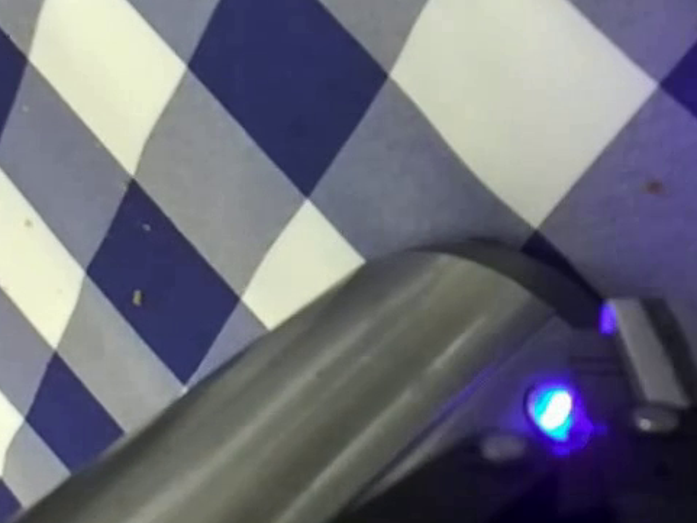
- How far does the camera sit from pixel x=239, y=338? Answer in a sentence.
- From the viewpoint of this photo, pixel x=239, y=338 is 291 millimeters away.
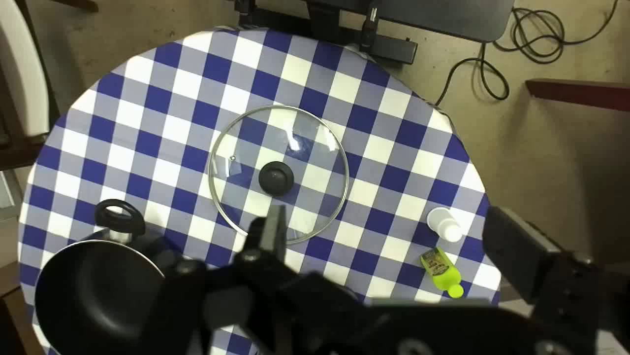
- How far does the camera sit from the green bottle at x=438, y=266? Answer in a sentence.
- From the viewpoint of this photo, the green bottle at x=438, y=266 is 594 millimeters away.
